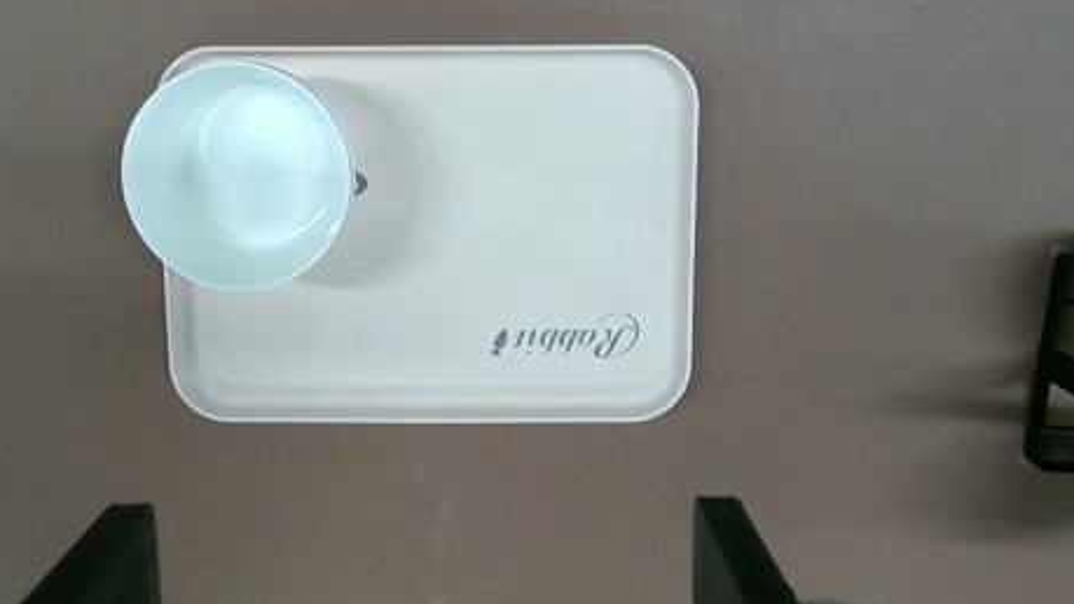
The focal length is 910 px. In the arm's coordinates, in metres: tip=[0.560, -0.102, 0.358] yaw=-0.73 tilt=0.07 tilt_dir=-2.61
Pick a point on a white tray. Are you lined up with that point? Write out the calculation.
White tray: pixel (508, 270)
Going straight down, the gripper lands at: (481, 187)
Gap right in the image ≈ 0.014 m
Gap up in the image ≈ -0.049 m
Image right, in the arm's axes = (cos(yaw), sin(yaw)) = (cos(-0.73), sin(-0.73)) = (0.745, -0.667)
Image up, in the arm's axes = (-sin(yaw), cos(yaw)) = (0.667, 0.745)
Move = gap right × image right + gap up × image up = 0.014 × (0.745, -0.667) + (-0.049) × (0.667, 0.745) = (-0.022, -0.046) m
Target = tip + move = (0.560, -0.102) + (-0.022, -0.046) = (0.538, -0.148) m
Length of the move = √((-0.022)² + (-0.046)²) = 0.051 m
Lined up (within 0.02 m)? 0.051 ≥ 0.02, so no
